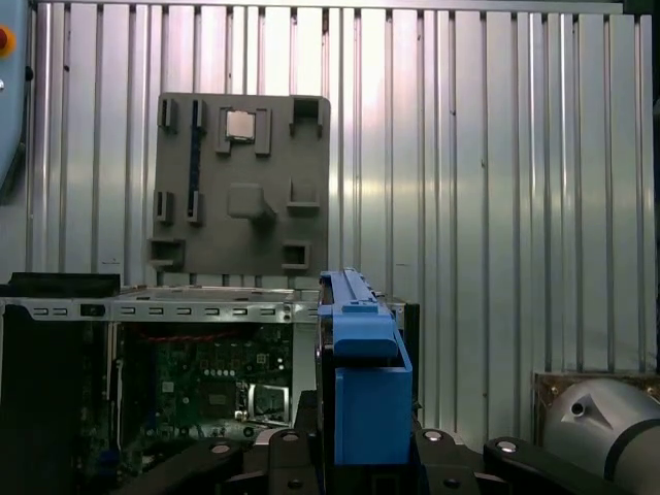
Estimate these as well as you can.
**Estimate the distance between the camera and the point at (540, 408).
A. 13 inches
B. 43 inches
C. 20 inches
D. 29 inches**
C

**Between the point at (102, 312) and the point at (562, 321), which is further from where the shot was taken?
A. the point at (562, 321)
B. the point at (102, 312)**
A

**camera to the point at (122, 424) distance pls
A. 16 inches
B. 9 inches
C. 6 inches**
A

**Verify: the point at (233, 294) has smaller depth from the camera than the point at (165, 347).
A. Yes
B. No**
A

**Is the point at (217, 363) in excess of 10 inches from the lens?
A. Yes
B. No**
A

